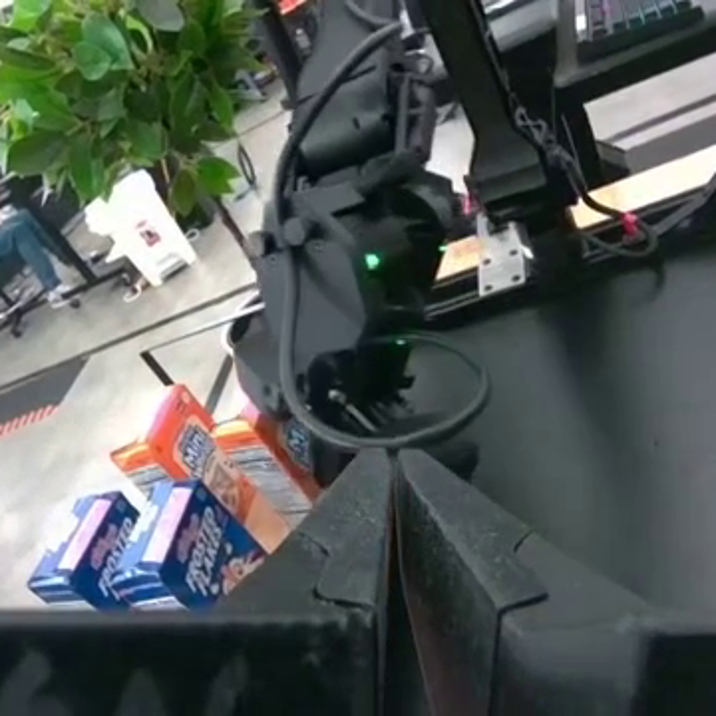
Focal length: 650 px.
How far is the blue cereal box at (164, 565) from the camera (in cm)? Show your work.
Real span ≈ 8.1 cm
Edge pixels: (127, 600), (226, 508)
Span in the image = √((226 − 127)² + (600 − 508)²) = 135 px
Depth = focal length × real span ÷ span in the image = 650 × 8.1 ÷ 135 = 39.0 cm
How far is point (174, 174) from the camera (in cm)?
48.7
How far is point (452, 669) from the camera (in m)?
0.072
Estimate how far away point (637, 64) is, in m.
0.870
